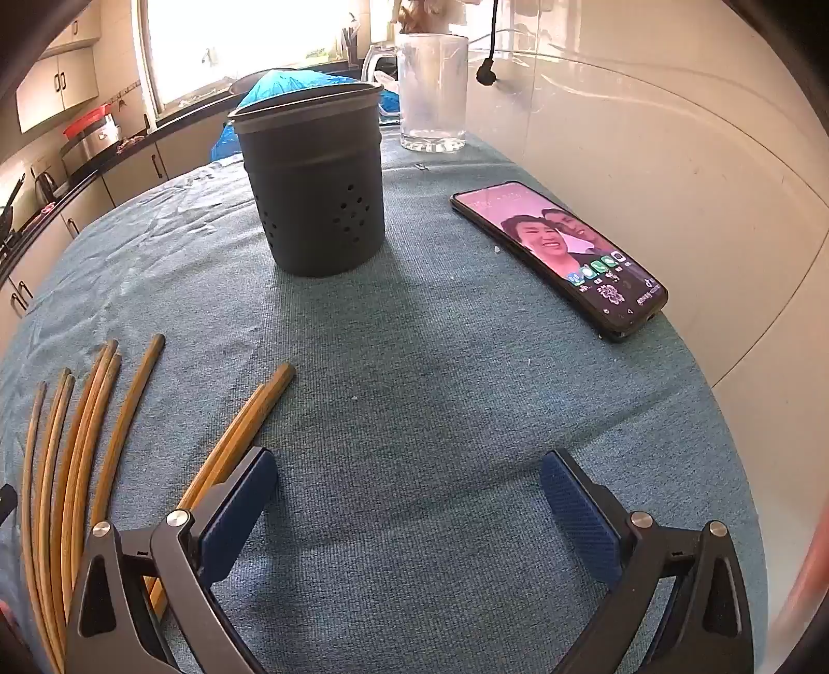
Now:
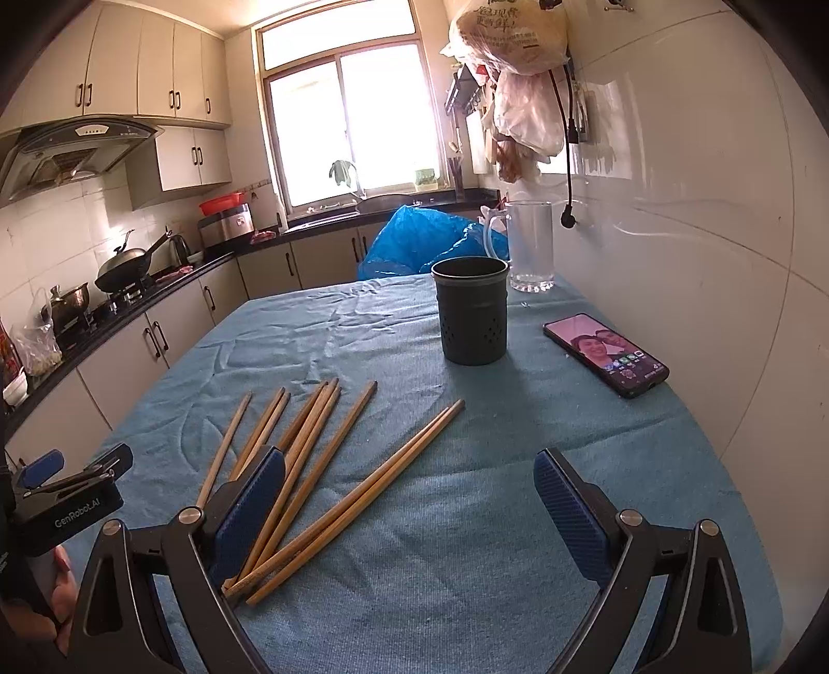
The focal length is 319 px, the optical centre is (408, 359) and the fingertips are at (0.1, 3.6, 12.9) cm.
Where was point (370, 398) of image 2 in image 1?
[152, 371]
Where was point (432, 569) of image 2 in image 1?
out of view
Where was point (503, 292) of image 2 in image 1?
[370, 135]
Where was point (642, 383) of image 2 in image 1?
[637, 315]
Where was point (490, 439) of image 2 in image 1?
[347, 463]
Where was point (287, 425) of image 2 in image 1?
[65, 447]
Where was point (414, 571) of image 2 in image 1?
out of view
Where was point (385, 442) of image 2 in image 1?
[164, 475]
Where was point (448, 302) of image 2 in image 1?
[259, 163]
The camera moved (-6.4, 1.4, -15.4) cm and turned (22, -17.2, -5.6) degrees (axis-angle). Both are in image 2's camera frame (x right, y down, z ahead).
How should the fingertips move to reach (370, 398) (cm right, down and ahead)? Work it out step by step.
Same point in image 1: (152, 371)
Lens distortion: too large to triangulate
Depth ≈ 31.7 cm
Right of the camera = (x - centre x) × depth / focal length = (370 - 408) × 31.7 / 319 = -3.8 cm
Down from the camera = (y - centre y) × depth / focal length = (398 - 359) × 31.7 / 319 = 3.9 cm
Offset = (right, down, depth) - fingertips = (-3.8, 3.9, 31.7) - (0.1, 3.6, 12.9) = (-3.9, 0.3, 18.8) cm
Between the fingers? no
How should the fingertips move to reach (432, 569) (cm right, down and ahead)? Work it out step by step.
Same point in image 1: out of view, so can't triangulate
Depth ≈ 15.9 cm
Right of the camera ≈ 1.4 cm
Down from the camera ≈ 12.5 cm
Offset = (right, down, depth) - fingertips = (1.4, 12.5, 15.9) - (0.1, 3.6, 12.9) = (1.3, 8.9, 3.0) cm
Between the fingers? no
